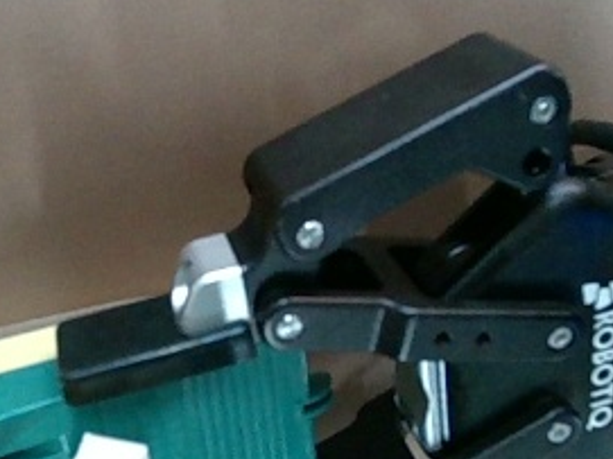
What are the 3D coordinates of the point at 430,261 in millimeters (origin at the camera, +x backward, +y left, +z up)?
(-188, -26, -7)

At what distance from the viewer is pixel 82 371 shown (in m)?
0.163

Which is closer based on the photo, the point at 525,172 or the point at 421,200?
the point at 525,172

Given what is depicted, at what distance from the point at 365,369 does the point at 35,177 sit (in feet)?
0.319

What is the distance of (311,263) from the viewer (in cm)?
16.8

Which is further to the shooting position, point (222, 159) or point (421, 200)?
point (421, 200)

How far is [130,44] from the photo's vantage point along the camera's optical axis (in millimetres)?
178

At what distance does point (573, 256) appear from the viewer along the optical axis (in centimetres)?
18.1

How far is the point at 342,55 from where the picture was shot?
0.647ft

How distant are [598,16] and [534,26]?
1.9 cm

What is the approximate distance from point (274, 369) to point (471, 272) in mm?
45

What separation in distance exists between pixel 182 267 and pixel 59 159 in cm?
3.5

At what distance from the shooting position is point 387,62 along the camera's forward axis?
0.202 meters

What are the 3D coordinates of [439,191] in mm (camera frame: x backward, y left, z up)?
(-219, -33, 9)

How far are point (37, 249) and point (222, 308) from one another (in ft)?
0.150

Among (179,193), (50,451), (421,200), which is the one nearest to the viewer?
(50,451)

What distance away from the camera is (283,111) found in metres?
0.196

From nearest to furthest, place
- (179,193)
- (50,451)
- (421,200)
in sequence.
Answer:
(50,451)
(179,193)
(421,200)

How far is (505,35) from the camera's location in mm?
212

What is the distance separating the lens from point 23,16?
0.168m

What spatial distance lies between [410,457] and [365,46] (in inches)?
3.68

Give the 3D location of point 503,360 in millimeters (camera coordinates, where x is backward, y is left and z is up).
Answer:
(-179, -40, -27)
